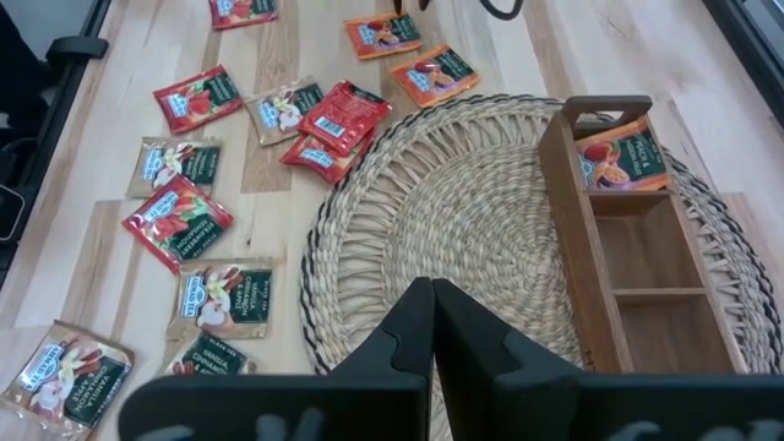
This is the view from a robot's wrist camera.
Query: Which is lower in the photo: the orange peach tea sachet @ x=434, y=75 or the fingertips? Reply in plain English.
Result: The fingertips are lower in the photo.
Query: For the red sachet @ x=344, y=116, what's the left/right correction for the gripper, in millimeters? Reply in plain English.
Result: To be in line with the red sachet @ x=344, y=116, the fingertips should slide 59 mm to the left.
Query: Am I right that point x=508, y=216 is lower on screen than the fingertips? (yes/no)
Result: No.
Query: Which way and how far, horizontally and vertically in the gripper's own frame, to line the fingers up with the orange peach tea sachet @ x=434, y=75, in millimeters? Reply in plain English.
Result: The alignment correction needed for the orange peach tea sachet @ x=434, y=75 in the gripper frame is 31 mm to the right and 56 mm up.
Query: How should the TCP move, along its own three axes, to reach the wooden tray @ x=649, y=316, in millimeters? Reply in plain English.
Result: The hand-frame displacement from the fingertips to the wooden tray @ x=649, y=316 is 183 mm to the right, 115 mm down and 160 mm forward.
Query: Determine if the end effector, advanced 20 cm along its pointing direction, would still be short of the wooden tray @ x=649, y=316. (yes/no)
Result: no
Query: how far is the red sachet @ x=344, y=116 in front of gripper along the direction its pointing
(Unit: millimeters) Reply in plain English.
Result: The along-axis distance from the fingertips to the red sachet @ x=344, y=116 works out to 301 mm.
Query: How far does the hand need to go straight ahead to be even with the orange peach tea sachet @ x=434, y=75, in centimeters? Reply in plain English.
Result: Measured along the approach axis, the fingertips are short of the orange peach tea sachet @ x=434, y=75 by 35.7 cm.
